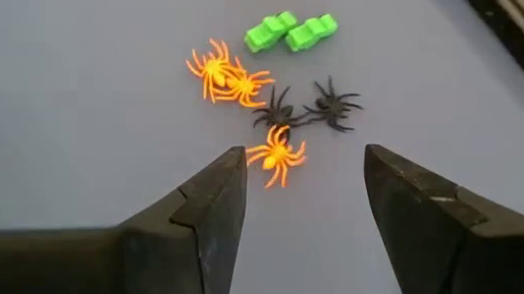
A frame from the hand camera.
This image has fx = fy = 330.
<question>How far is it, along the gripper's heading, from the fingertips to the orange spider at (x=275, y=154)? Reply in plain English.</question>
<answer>The approach-axis offset between the TCP and the orange spider at (x=275, y=154) is 73 mm.</answer>
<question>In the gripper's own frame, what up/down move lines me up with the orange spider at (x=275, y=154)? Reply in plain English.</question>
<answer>The TCP, moving up or down in gripper coordinates to center on the orange spider at (x=275, y=154), needs to go 34 mm down.</answer>
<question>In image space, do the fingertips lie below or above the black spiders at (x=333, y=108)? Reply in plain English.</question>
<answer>In the 2D image, the fingertips are below the black spiders at (x=333, y=108).</answer>
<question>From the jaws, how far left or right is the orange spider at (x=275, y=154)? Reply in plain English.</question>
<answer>The left/right displacement of the orange spider at (x=275, y=154) relative to the tool tip is 9 mm left.</answer>
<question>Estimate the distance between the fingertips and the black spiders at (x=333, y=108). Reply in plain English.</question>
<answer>Measured at the fingertips, my distance to the black spiders at (x=333, y=108) is 100 mm.</answer>
